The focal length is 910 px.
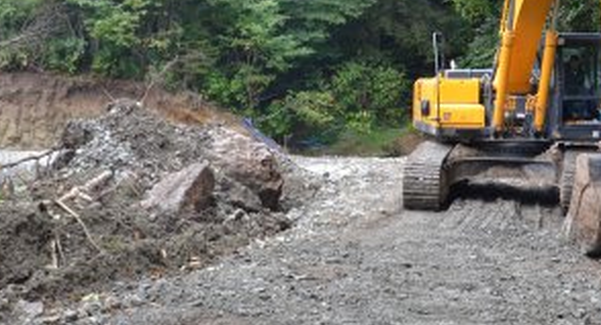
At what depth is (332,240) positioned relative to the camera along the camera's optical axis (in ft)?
26.7

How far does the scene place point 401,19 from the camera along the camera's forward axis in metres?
27.8

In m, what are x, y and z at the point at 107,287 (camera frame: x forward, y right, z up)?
(6.18, -1.31, -0.85)

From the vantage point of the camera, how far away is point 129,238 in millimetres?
7202

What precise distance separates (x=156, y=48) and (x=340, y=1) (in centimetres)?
541

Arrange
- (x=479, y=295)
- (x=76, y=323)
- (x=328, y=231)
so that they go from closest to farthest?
1. (x=76, y=323)
2. (x=479, y=295)
3. (x=328, y=231)

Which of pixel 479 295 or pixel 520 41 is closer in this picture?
pixel 479 295

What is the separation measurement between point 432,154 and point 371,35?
18218mm

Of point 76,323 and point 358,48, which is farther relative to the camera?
point 358,48

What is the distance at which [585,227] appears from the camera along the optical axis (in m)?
7.02

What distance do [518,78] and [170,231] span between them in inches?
168

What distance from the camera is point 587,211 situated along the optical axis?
6.92 m

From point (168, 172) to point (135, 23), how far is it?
46.1 ft

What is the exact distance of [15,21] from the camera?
2505 cm

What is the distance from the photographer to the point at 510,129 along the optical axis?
10047mm

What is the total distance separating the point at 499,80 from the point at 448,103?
2.19ft

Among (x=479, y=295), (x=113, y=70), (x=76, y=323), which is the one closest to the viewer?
(x=76, y=323)

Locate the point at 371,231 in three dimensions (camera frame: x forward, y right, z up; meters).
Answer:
(8.77, 0.68, -0.67)

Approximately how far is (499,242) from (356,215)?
234 cm

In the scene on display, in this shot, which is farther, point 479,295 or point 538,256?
point 538,256

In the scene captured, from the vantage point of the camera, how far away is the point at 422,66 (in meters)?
28.6

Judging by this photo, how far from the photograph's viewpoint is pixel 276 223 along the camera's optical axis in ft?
30.1

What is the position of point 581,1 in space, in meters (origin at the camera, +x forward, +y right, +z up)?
(16.44, 5.11, 2.94)
